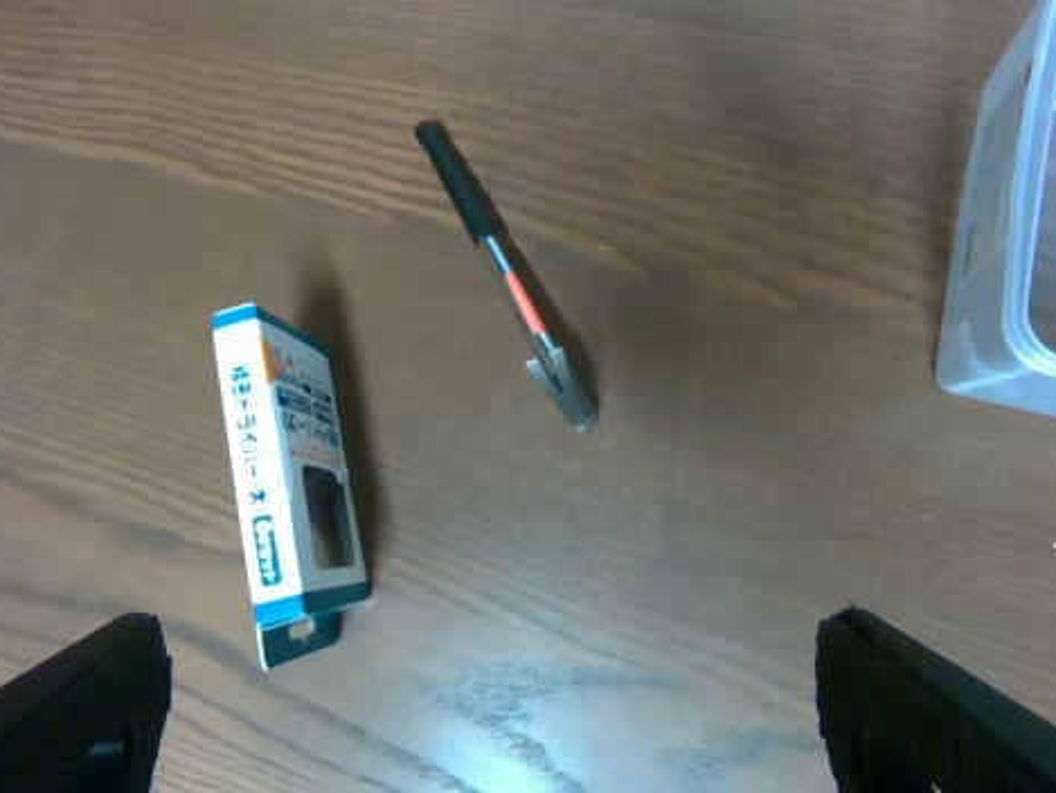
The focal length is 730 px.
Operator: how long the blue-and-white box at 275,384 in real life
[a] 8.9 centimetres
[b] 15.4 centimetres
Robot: b
